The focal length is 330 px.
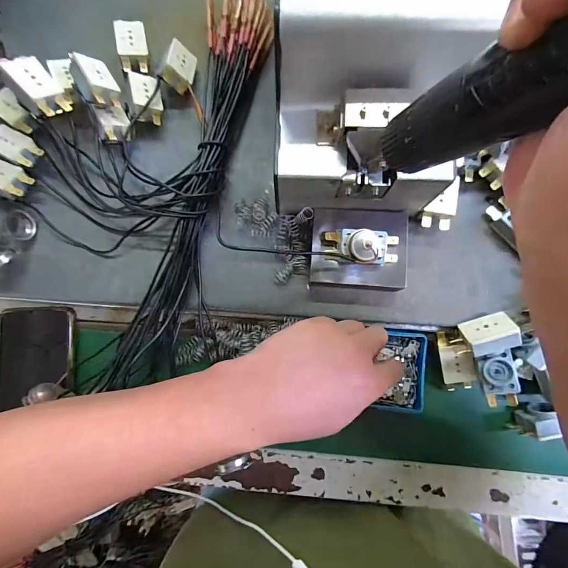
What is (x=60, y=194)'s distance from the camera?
1.035ft

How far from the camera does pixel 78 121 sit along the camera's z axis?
313mm

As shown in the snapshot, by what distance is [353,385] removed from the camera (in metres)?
0.224

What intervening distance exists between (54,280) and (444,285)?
1.210 feet

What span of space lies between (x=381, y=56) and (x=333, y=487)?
0.349 meters

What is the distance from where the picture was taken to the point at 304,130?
0.251m

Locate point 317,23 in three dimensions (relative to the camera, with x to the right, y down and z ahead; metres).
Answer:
(0.018, -0.147, 0.192)

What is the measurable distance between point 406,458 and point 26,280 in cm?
40.4

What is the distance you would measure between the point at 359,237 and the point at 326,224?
37 mm

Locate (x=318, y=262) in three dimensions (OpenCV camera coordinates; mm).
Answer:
(29, -18, 289)

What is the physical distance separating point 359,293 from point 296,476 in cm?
18.6

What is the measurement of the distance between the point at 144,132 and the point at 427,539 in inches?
18.58

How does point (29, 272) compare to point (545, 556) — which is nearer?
point (29, 272)

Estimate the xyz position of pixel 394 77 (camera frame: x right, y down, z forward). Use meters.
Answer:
(0.070, -0.131, 0.219)

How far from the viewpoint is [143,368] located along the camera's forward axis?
0.282 m

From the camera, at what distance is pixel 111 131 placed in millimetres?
303

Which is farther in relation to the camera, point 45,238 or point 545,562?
point 545,562

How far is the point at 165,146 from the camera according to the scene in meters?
0.334

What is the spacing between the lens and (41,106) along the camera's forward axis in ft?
0.857

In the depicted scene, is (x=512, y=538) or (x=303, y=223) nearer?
(x=303, y=223)

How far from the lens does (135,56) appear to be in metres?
0.317
